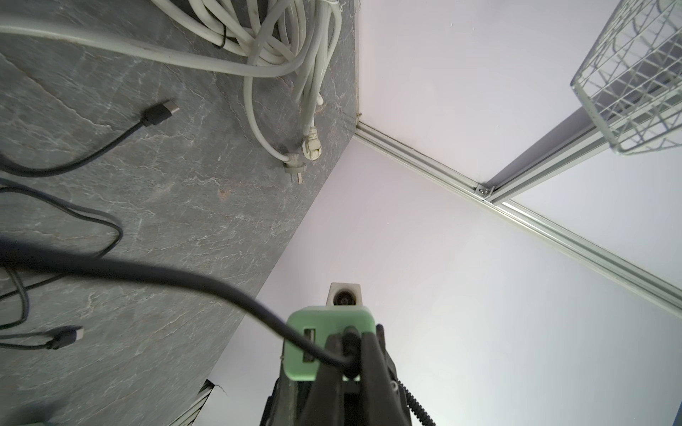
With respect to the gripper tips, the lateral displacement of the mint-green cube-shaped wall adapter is 0.3 inches to the left.
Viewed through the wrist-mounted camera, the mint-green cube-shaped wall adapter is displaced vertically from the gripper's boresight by 0.2 inches up.
